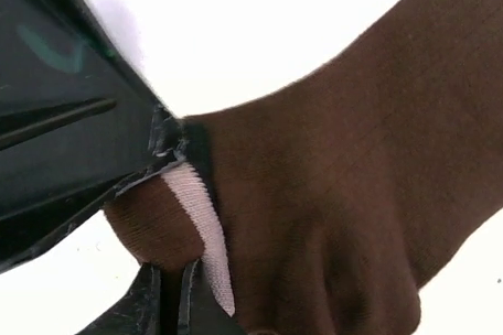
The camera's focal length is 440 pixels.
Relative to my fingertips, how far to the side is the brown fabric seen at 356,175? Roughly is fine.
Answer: Estimate: 6 centimeters to the right.
